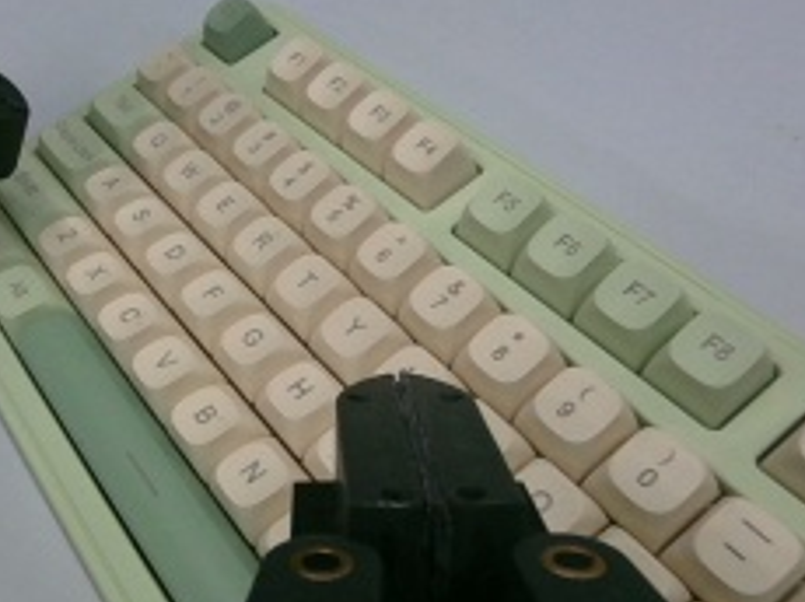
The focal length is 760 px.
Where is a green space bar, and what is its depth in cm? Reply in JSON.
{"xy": [180, 526], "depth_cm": 15.4}
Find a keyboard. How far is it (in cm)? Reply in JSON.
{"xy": [257, 239], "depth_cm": 19.3}
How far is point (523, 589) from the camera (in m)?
0.063
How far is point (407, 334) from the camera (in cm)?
17.4
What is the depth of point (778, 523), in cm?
12.8
